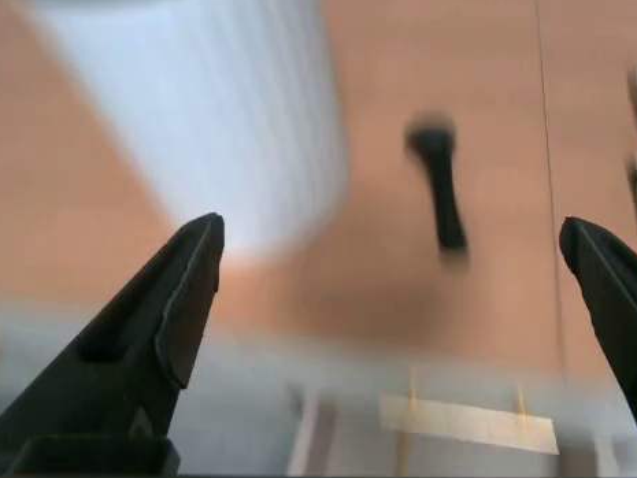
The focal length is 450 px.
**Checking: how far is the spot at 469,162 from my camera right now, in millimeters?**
402

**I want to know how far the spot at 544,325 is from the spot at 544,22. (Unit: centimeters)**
41.9

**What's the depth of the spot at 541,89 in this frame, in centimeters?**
44.9

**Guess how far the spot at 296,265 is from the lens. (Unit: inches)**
14.3

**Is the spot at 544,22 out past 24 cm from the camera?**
yes

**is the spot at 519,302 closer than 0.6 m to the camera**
yes

